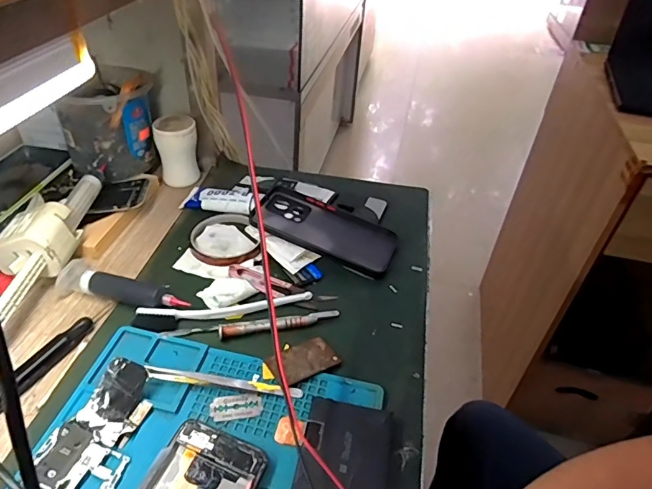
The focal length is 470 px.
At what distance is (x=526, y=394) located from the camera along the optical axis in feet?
3.719

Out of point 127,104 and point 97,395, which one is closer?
point 97,395

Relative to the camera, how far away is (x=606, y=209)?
2.596 ft

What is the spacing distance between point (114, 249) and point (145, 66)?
0.847 feet

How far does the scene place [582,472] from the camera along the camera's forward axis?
0.351 metres

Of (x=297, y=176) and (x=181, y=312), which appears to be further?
(x=297, y=176)

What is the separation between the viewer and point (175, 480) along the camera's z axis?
1.063 ft

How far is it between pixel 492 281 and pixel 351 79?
4.148ft

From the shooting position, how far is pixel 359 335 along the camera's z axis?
1.454ft

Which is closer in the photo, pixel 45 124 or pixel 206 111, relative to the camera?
pixel 206 111

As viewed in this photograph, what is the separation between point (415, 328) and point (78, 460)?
30.2cm

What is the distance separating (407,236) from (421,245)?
0.020 meters

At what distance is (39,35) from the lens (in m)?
0.305

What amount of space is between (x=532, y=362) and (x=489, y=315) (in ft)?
1.259

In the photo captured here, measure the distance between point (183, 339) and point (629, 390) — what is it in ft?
3.313

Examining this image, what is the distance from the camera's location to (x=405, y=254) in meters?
0.533

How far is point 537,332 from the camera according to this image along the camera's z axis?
1087 millimetres

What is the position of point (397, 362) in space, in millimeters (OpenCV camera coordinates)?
(62, 104, 419)

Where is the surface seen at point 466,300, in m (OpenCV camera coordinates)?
(0.444, 0.179, 1.531)

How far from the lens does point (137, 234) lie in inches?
20.93

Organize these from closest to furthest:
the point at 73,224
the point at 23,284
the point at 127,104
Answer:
the point at 23,284 < the point at 73,224 < the point at 127,104

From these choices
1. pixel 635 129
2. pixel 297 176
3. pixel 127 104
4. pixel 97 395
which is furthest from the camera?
pixel 635 129

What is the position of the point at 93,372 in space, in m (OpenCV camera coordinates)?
(-0.199, 0.110, 0.386)
